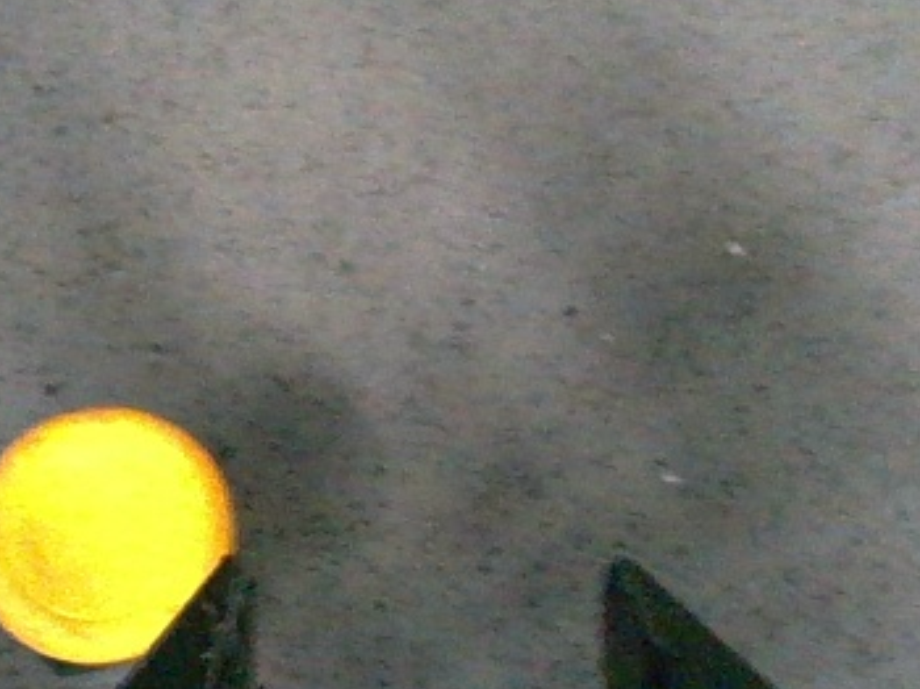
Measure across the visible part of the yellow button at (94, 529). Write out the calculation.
True size ≈ 3.7 cm
Edges: (8, 632), (179, 429)
Size in the image = √((179 - 8)² + (632 - 429)²) = 265 px
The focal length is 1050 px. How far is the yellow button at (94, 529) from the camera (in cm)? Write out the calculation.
Distance = focal length × true size / size in the image = 1050 × 3.7 / 265 = 14.7 cm
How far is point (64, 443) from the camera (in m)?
0.148
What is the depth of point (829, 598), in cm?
22.1
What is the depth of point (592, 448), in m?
0.230
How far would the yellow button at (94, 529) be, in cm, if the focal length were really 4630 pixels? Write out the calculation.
Distance = focal length × true size / size in the image = 4630 × 3.7 / 265 = 64.6 cm
